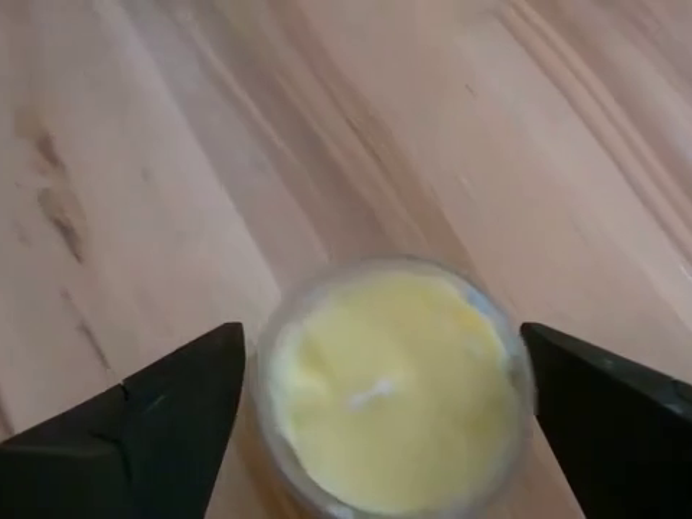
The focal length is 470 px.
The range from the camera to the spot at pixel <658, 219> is 5.1 inches.
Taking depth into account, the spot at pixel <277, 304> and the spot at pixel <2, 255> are 3.8 inches apart.
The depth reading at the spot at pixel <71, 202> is 6.1 inches.
